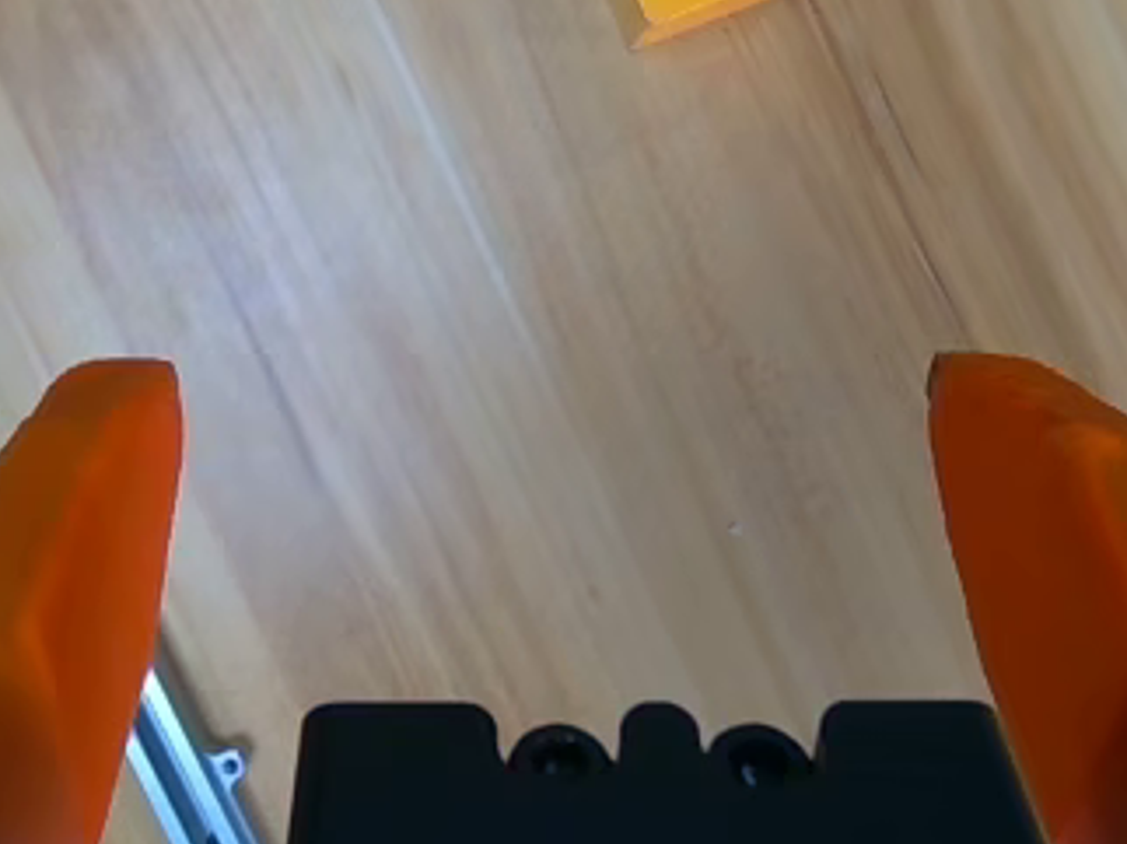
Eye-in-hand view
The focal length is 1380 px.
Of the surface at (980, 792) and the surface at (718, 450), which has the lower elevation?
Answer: The surface at (718, 450)
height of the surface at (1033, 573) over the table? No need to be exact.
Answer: 211 millimeters
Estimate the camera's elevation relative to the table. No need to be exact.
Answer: 334 millimeters
